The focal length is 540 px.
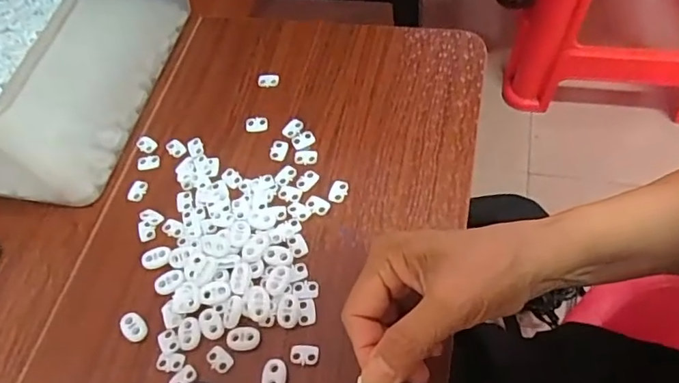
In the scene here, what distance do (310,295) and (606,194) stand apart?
2.582 ft

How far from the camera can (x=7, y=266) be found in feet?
1.412

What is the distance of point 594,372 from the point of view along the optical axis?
1.253 feet

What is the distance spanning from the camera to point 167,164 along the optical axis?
0.460 meters

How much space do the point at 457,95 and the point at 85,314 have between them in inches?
13.53

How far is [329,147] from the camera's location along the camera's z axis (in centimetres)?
44.7

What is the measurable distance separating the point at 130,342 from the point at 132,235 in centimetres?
8.5

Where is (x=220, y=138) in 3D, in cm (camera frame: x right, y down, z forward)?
(-10.3, -4.6, 46.8)

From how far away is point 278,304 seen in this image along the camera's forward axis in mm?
375

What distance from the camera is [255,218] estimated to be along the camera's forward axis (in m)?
0.413

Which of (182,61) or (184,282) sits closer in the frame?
(184,282)

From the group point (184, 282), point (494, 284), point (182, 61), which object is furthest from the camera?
point (182, 61)

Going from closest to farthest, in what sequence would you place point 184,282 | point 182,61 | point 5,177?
point 184,282
point 5,177
point 182,61

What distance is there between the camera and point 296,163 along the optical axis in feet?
1.448

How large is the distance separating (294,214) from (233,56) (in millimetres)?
188

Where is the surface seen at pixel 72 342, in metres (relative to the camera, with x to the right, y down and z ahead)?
(-0.193, 0.109, 0.389)

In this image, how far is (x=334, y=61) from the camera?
1.640ft

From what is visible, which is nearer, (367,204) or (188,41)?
(367,204)

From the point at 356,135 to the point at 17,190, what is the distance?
28.2 cm

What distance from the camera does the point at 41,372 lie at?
379 mm

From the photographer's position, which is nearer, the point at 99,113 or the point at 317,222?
the point at 317,222

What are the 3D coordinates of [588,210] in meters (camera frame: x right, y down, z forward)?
(0.145, 0.011, 0.315)

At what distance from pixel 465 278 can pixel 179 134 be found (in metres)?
0.305
